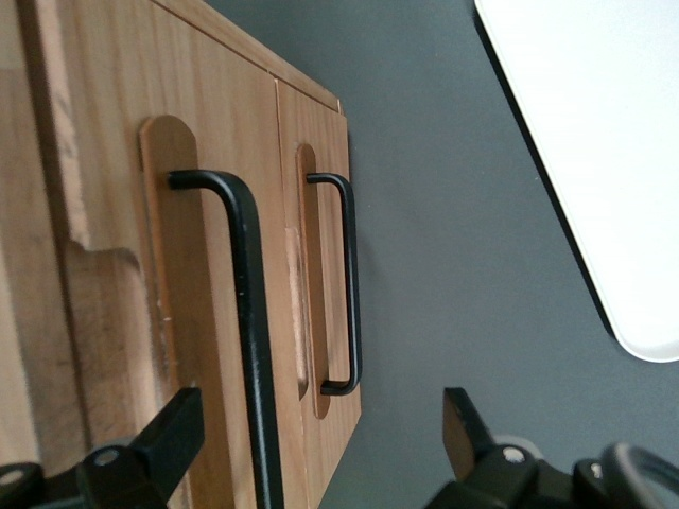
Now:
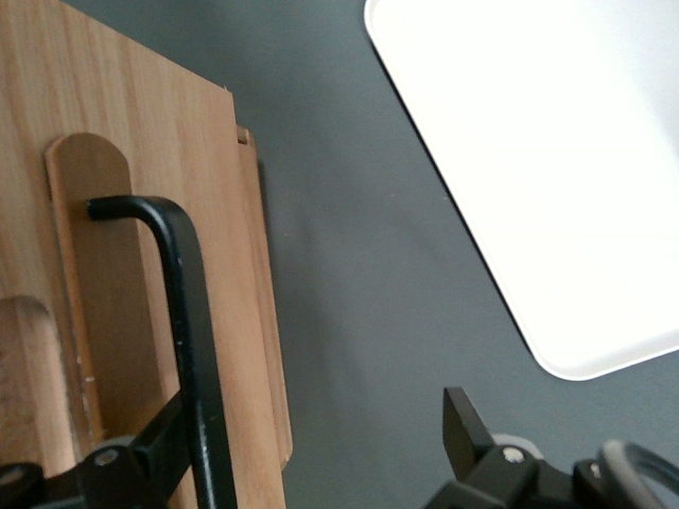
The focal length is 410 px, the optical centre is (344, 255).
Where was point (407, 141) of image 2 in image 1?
[505, 119]
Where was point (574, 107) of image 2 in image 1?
out of view
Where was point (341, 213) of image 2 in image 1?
[428, 188]
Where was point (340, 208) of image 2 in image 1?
[427, 183]
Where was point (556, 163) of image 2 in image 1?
[659, 149]
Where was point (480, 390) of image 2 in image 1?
[554, 368]
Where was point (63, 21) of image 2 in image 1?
moved
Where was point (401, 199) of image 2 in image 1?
[492, 177]
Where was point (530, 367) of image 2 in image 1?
[609, 348]
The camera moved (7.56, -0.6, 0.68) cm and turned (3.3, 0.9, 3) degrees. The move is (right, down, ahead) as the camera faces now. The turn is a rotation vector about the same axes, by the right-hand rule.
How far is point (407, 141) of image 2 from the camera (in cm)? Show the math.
In image 1: (505, 119)
Lens distortion: small
Without the rotation = (505, 119) rotated by (-3.3, -0.9, -3) degrees = (488, 138)
Parallax in x = 488 − 407 = 81 px
Pixels from centre = 488 − 344 = 144 px
Depth = (focal length × move right − pixels from centre × move ahead) / parallax = (410 × 7.56 − 144 × 0.68) / 81 = (3099.6 − 97.92) / 81 = 3001.68 / 81 = 37.1 cm
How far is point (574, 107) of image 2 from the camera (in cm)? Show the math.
In image 1: out of view, so can't triangulate
Depth ≈ 32.9 cm
